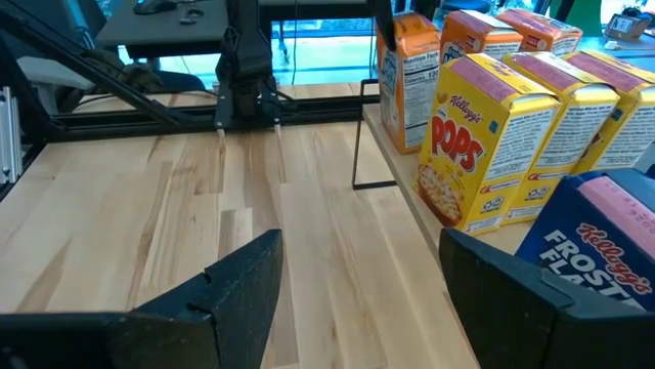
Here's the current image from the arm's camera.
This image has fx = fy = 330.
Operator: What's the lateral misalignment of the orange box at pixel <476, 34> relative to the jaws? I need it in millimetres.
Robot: Right: 118 mm.
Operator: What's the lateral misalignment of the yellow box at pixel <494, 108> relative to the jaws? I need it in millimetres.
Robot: Right: 87 mm.
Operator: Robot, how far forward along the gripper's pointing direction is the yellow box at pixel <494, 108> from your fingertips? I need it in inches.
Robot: 4.3 in.
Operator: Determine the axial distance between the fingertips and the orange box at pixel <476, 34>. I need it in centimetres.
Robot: 23.5 cm.
